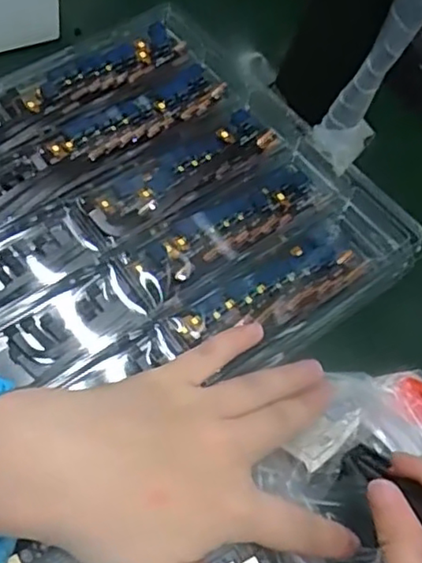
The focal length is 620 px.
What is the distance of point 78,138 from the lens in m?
0.345

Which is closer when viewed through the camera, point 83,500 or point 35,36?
point 83,500

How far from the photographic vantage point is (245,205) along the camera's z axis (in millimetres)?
350

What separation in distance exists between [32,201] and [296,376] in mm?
161

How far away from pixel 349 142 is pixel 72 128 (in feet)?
0.518

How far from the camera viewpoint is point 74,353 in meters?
0.296

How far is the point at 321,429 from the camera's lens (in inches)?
12.08

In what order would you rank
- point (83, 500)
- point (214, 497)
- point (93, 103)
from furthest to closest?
point (93, 103)
point (214, 497)
point (83, 500)

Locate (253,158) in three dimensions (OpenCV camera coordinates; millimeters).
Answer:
(22, -70, 361)

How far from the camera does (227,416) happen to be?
0.262 meters

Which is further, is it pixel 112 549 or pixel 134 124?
pixel 134 124

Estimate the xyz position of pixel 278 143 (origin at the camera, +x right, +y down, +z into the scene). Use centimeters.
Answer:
(3.7, -7.9, 36.6)

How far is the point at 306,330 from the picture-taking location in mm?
337

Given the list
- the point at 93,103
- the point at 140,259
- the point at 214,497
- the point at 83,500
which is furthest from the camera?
the point at 93,103

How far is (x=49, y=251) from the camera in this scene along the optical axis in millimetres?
318

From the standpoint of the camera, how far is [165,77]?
0.375 metres

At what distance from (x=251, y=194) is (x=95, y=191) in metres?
0.087

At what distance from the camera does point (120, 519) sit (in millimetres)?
216

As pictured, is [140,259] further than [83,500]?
Yes

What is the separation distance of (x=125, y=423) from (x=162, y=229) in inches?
5.23

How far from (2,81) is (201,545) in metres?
0.273

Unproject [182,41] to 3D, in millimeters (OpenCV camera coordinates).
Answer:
(-20, -152, 394)

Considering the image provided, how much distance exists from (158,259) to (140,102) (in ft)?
0.330
